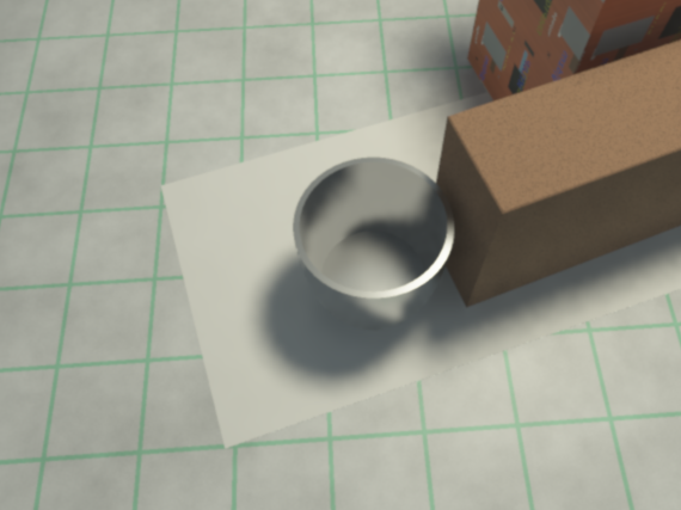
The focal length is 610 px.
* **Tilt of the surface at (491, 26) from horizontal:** 90°
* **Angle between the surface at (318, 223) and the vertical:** 5°
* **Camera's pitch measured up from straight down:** 27°
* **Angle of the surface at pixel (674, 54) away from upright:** 90°
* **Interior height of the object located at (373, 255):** 3 inches
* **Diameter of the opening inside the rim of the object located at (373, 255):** 3 inches
